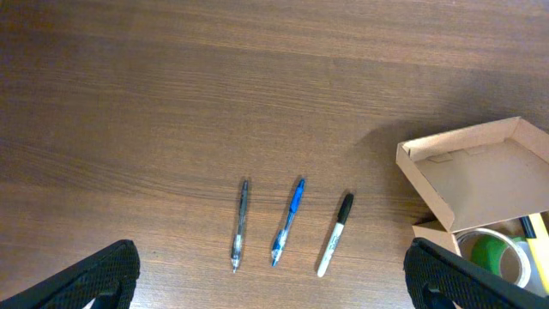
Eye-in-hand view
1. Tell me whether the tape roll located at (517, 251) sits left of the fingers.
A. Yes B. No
B.
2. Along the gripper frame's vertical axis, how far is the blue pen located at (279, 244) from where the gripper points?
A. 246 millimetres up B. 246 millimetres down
B.
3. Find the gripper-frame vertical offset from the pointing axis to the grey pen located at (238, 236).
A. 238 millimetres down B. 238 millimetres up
A.
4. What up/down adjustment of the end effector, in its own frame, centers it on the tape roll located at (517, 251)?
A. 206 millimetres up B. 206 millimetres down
B.
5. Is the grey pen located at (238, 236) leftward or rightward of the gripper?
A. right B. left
B.
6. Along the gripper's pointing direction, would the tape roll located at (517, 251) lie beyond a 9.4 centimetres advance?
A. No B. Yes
B.
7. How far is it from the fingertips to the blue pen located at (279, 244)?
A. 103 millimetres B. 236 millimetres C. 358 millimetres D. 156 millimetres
C.
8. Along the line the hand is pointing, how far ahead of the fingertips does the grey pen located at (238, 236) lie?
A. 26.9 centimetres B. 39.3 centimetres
A.
